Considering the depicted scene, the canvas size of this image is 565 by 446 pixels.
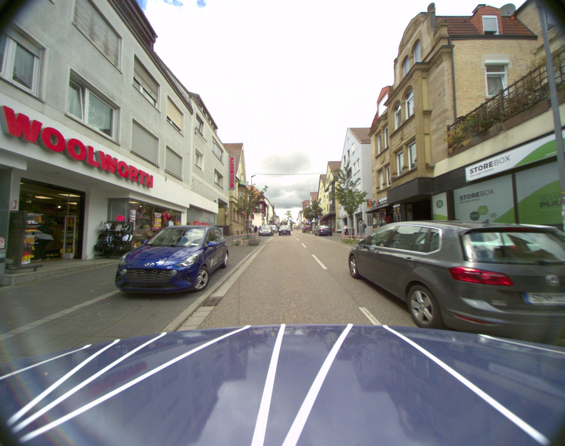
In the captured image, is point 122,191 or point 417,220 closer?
point 122,191

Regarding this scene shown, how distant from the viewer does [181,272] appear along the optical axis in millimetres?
4167

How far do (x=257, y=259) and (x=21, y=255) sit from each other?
6.88 meters

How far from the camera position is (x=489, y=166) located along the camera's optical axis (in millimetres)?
8323

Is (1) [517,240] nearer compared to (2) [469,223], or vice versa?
(1) [517,240]

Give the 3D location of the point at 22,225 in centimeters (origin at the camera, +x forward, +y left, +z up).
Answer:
(482, 633, 0)

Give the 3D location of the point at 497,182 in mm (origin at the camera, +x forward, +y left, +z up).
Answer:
(8309, -8947, 1801)

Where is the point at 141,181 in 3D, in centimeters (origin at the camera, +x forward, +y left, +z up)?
(866, 619, 192)

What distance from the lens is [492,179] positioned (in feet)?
27.6

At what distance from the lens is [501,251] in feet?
6.56

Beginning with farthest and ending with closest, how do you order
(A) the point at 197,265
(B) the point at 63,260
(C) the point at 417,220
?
(C) the point at 417,220, (B) the point at 63,260, (A) the point at 197,265

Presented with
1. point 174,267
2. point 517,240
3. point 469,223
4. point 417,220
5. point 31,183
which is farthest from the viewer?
point 417,220

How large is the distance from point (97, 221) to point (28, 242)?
10.9 feet

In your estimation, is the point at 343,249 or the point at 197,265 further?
the point at 343,249

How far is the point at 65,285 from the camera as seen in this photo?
200 inches

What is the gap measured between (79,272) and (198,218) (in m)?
9.56

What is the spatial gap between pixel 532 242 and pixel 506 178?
29.1 ft

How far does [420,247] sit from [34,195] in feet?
48.6

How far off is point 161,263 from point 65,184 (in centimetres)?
602

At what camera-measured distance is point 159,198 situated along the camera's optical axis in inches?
395

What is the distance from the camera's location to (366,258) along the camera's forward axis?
4.63 meters

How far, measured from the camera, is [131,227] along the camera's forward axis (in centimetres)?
832

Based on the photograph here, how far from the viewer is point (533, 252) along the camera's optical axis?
1859 millimetres
